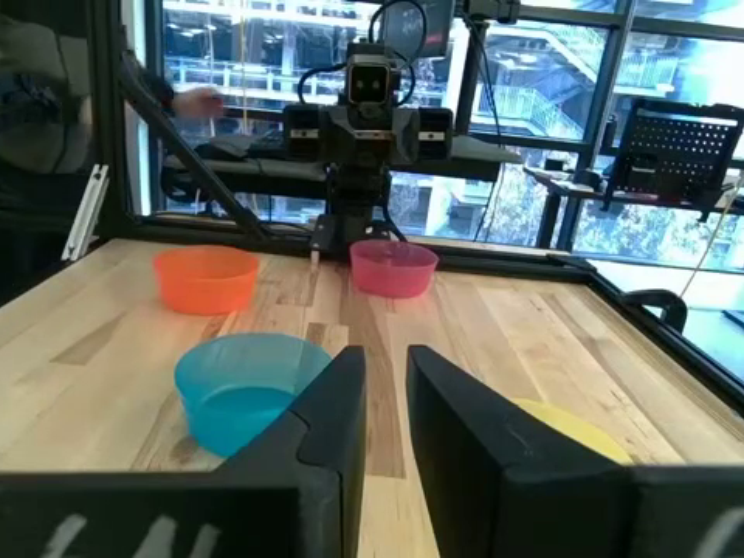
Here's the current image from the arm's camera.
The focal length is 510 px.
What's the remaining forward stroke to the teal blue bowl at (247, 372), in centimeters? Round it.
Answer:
26
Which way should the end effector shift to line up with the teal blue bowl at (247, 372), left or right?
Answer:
left
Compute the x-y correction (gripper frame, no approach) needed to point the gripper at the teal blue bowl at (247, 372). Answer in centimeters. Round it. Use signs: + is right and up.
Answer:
[-9, -16]
